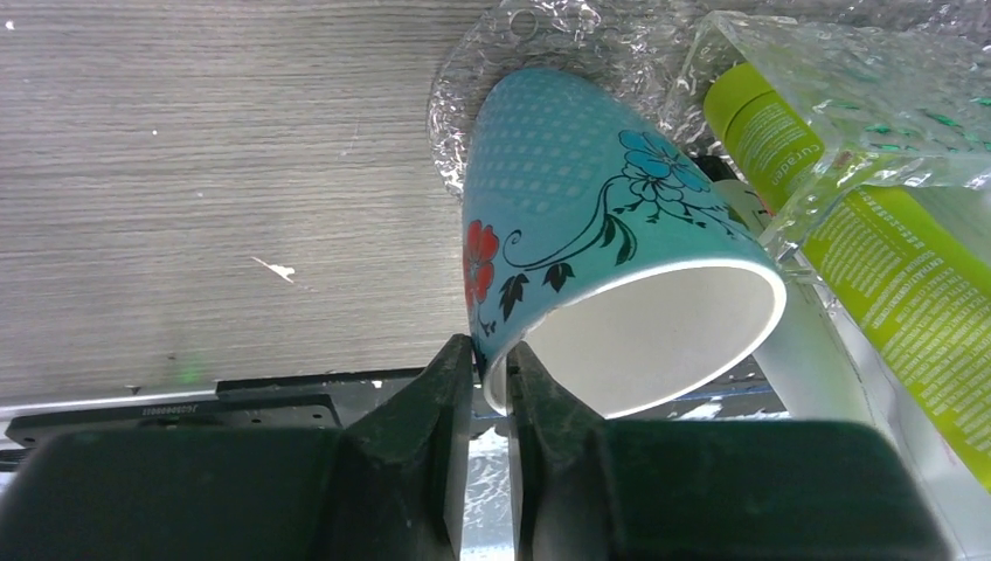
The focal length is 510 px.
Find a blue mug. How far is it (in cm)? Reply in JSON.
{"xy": [621, 274], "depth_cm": 10.8}
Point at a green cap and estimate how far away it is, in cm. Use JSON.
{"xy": [741, 84], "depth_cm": 18.0}
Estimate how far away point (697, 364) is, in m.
0.16
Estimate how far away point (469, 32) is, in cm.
17.2
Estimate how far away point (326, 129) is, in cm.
19.4
